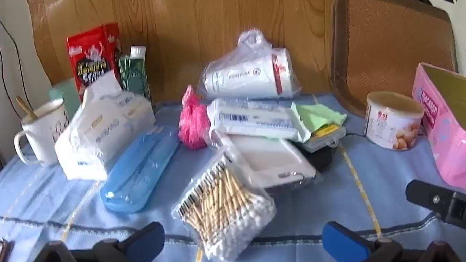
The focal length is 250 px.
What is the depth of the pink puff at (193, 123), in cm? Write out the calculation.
Physical span ≈ 6.9 cm
Edges: (190, 149), (198, 96)
Apparent span = √((198 − 190)² + (149 − 96)²) = 54 px
Depth = focal length × physical span ÷ apparent span = 250 × 6.9 ÷ 54 = 31.9 cm
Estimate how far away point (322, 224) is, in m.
0.213
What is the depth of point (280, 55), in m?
0.404
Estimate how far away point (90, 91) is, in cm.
27.4
